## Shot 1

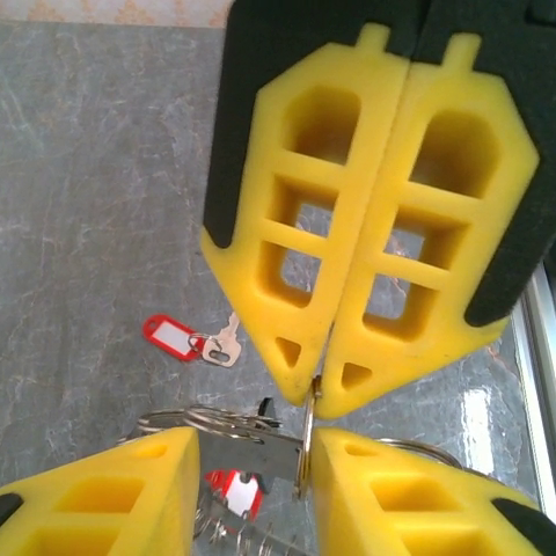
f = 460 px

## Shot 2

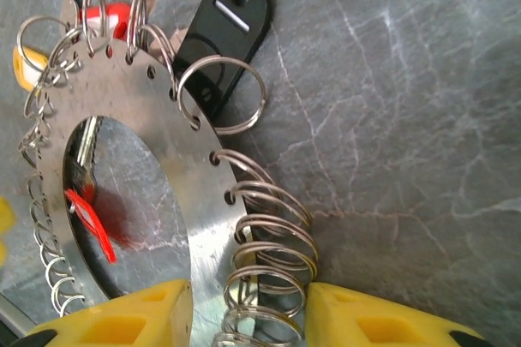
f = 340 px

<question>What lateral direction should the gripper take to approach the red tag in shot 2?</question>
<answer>left</answer>
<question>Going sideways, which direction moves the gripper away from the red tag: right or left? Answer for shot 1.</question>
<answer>right</answer>
